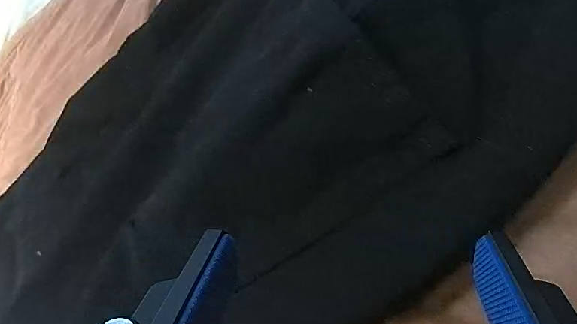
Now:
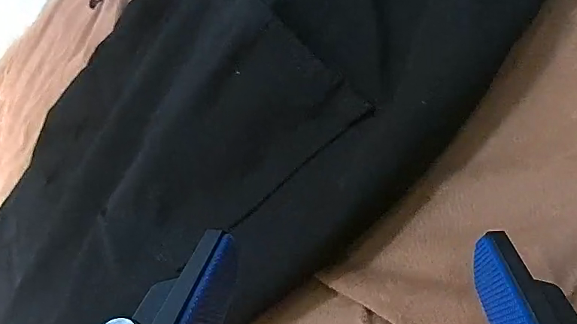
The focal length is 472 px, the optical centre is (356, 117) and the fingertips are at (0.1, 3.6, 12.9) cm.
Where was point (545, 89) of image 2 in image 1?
out of view
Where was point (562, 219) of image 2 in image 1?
out of view
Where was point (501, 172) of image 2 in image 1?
out of view
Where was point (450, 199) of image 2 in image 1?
[538, 249]
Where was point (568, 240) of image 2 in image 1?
out of view
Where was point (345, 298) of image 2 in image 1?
out of view
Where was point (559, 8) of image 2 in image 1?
out of view
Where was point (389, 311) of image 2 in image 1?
out of view
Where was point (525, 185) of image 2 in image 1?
out of view
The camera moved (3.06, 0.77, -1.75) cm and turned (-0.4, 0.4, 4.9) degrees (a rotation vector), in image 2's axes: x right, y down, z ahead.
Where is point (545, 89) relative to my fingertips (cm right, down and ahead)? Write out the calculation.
Match in image 1: out of view, so can't triangulate
Depth by eye ~ 17.0 cm
Right of the camera ~ 7.2 cm
Down from the camera ~ -1.1 cm
From the fingertips = (right, down, depth) - fingertips = (7.2, -1.1, 17.0) - (0.1, 3.6, 12.9) = (7.1, -4.7, 4.1) cm
Between the fingers? no
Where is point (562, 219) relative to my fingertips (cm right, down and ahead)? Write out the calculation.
Match in image 1: out of view, so can't triangulate
Depth by eye ~ 14.4 cm
Right of the camera ~ 6.9 cm
Down from the camera ~ 3.4 cm
From the fingertips = (right, down, depth) - fingertips = (6.9, 3.4, 14.4) - (0.1, 3.6, 12.9) = (6.8, -0.2, 1.5) cm
Between the fingers? no
